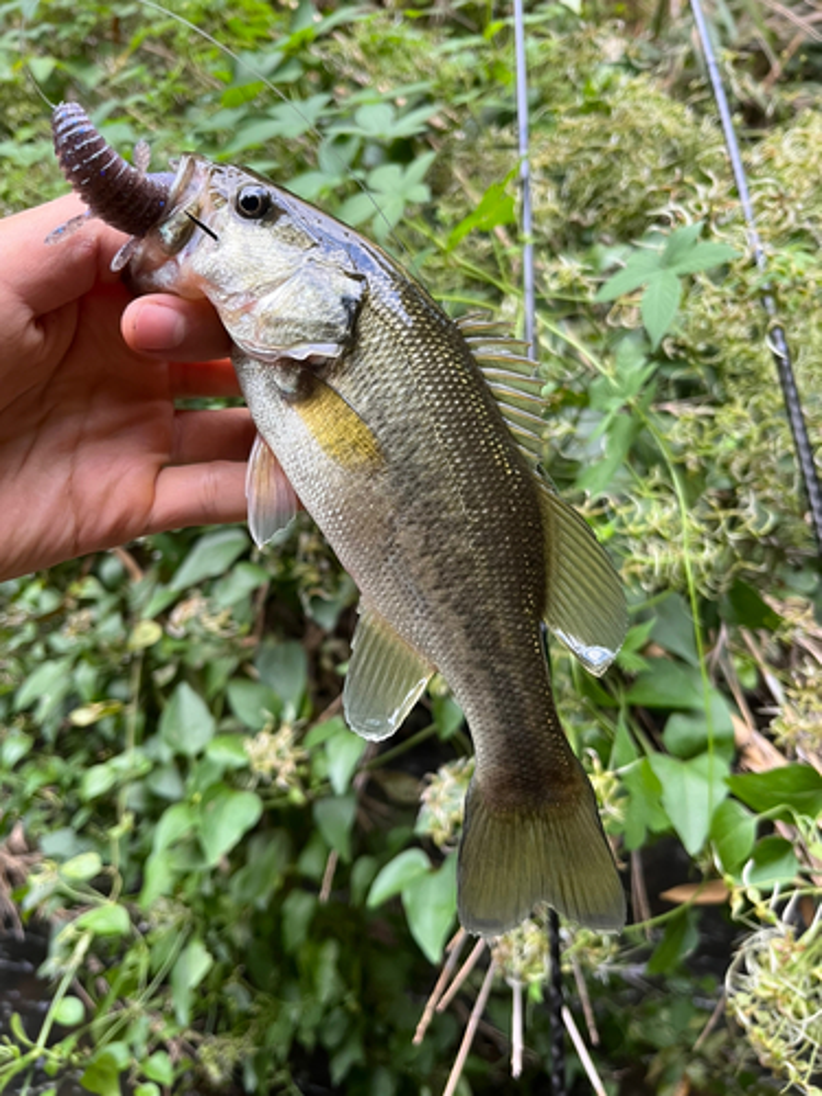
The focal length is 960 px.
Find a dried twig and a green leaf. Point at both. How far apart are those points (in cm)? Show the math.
Dried twig: at (441, 985), depth ~ 42.3 cm
Green leaf: at (432, 908), depth ~ 41.3 cm
Offset across the image ~ 3.8 cm
Depth offset = 42.3 - 41.3 = 1.0 cm
Straight-line distance = sqrt(offset across the image**2 + depth offset**2) = sqrt(3.8**2 + 1.0**2) = 3.9 cm
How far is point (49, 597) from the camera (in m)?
0.582
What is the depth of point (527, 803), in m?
0.336
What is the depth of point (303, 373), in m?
0.331
